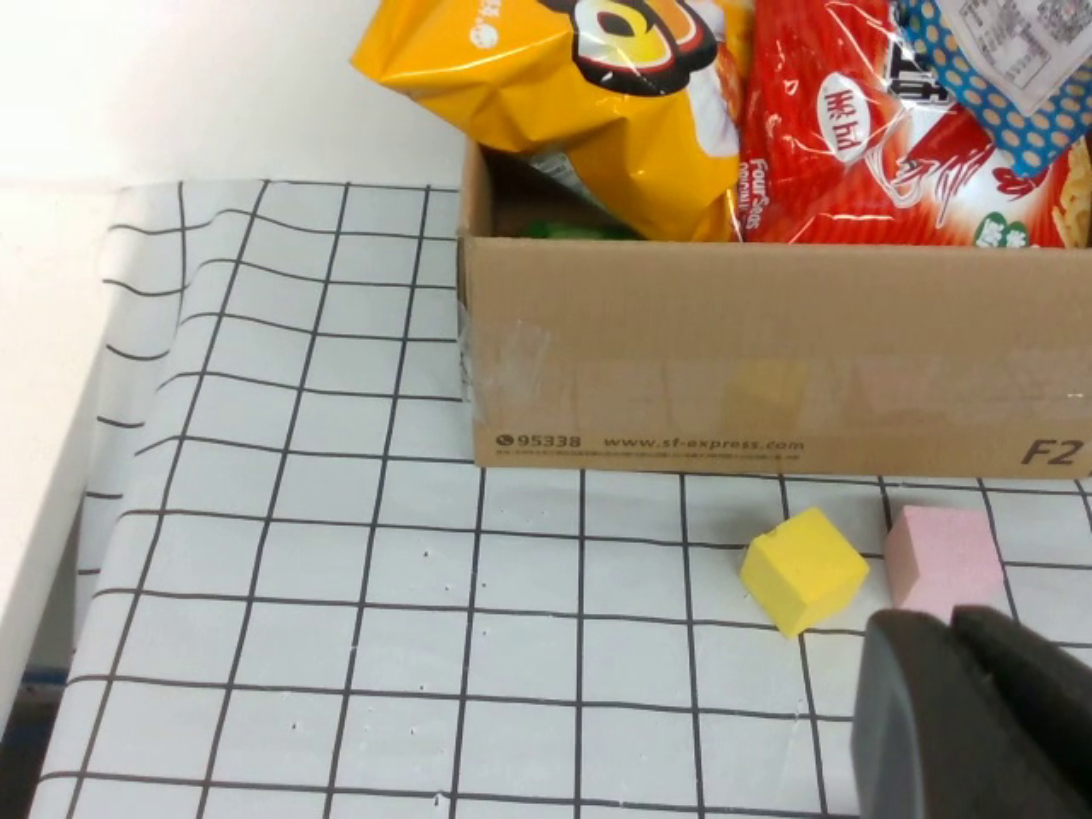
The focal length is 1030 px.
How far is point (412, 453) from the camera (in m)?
0.51
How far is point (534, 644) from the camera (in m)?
0.45
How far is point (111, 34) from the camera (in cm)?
56.1
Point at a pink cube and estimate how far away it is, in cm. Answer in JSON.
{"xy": [942, 562], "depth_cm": 43.7}
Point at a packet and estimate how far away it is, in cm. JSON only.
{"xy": [616, 94], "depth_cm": 40.7}
